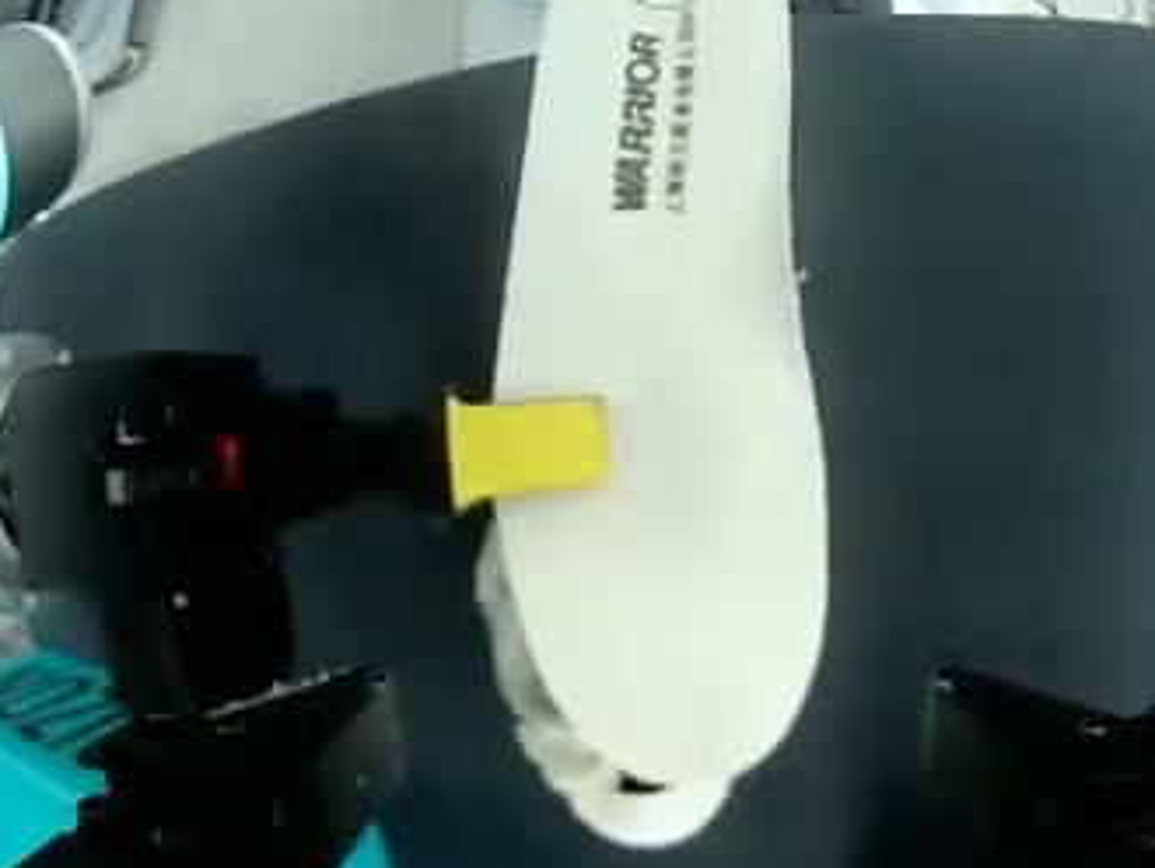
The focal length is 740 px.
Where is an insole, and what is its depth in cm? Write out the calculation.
Position in the image: (656, 302)
Edges: (498, 347), (802, 342)
Size in the image = sqrt((802 - 498)^2 + (347 - 342)^2) = 304 px
Actual size: about 7.5 cm
Distance from the camera = focal length * actual size / size in the image = 740 * 7.5 / 304 = 18.3 cm
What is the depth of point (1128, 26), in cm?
28.2
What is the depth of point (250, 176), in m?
0.39
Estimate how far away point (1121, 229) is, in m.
0.29
